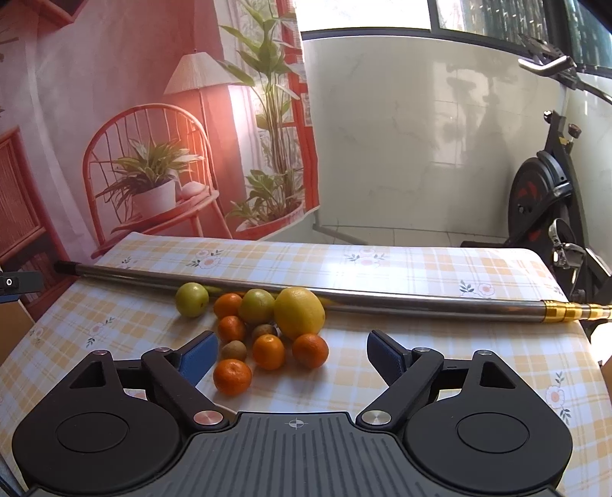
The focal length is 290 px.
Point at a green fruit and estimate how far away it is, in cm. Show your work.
Position in the image: (190, 299)
Edges: (191, 282), (191, 317)
Size in the image = 317 − 282 = 35 px
True size ≈ 4.6 cm
Depth = focal length × true size ÷ size in the image = 290 × 4.6 ÷ 35 = 38.1 cm
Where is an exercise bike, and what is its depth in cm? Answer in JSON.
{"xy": [530, 202], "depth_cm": 82.8}
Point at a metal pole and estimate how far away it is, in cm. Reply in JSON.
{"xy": [345, 301], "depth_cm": 33.8}
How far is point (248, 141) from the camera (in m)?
0.919
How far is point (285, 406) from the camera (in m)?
0.258
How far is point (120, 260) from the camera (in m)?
0.542
